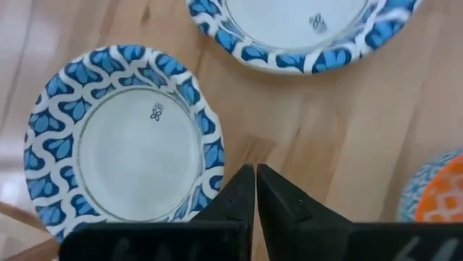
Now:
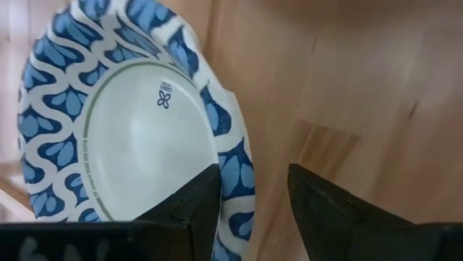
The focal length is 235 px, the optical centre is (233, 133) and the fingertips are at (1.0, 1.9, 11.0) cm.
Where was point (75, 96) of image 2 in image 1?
[82, 105]
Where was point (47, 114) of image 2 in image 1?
[57, 116]
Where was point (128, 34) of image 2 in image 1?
[147, 71]
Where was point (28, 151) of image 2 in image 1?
[35, 144]
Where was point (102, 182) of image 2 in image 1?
[91, 174]
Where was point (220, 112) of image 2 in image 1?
[209, 123]
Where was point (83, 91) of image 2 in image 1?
[89, 102]
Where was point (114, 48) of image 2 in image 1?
[128, 77]
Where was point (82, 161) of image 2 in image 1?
[75, 156]
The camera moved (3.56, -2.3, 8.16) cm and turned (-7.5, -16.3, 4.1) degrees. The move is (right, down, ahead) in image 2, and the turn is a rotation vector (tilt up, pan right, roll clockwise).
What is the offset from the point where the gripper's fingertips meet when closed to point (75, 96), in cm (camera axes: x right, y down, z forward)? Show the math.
In image 1: (82, 105)
Lens distortion: small
Corrected for the turn = (82, 105) rotated by (7.5, 16.3, -4.1) degrees = (159, 86)
Parallax in x = 159 − 75 = 84 px
Pixels from centre = 159 − 233 = -74 px
Depth = (focal length × move right − pixels from centre × move ahead) / parallax = (235 × 3.56 − (-74) × 8.16) / 84 = (836.6 − (-603.84)) / 84 = 1440.44 / 84 = 17.1 cm
Right of the camera = (x − centre x) × depth / focal length = (75 − 233) × 17.1 / 235 = -11.5 cm
Down from the camera = (y − centre y) × depth / focal length = (96 − 133) × 17.1 / 235 = -2.7 cm
From the fingertips = (right, down, depth) − fingertips = (-11.5, -2.7, 17.1) − (1.0, 1.9, 11.0) = (-12.5, -4.6, 6.1) cm
If I closed now, would that point be between the fingertips? no
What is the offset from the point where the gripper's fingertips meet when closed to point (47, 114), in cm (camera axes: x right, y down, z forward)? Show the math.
In image 1: (57, 116)
Lens distortion: small
Corrected for the turn = (57, 116) rotated by (7.5, 16.3, -4.1) degrees = (142, 98)
Parallax in x = 142 − 47 = 95 px
Pixels from centre = 142 − 233 = -91 px
Depth = (focal length × move right − pixels from centre × move ahead) / parallax = (235 × 3.56 − (-91) × 8.16) / 95 = (836.6 − (-742.56)) / 95 = 1579.16 / 95 = 16.6 cm
Right of the camera ≈ -13.3 cm
Down from the camera ≈ -1.3 cm
From the fingertips = (right, down, depth) − fingertips = (-13.3, -1.3, 16.6) − (1.0, 1.9, 11.0) = (-14.3, -3.2, 5.6) cm
If I closed now, would that point be between the fingertips? no
